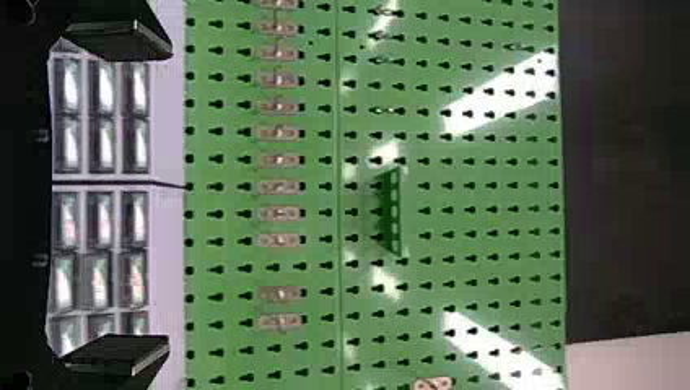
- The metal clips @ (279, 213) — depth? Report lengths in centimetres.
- 64.5cm
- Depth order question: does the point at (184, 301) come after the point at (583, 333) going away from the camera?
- no
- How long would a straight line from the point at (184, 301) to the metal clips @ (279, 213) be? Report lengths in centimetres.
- 22.3cm
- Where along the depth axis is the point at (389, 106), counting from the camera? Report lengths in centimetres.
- 68.9cm
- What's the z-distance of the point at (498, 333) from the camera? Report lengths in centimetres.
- 72.0cm
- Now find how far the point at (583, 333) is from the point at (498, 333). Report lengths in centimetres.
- 29.0cm
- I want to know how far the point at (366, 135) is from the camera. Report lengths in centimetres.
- 68.1cm
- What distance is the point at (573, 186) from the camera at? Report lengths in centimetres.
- 83.9cm
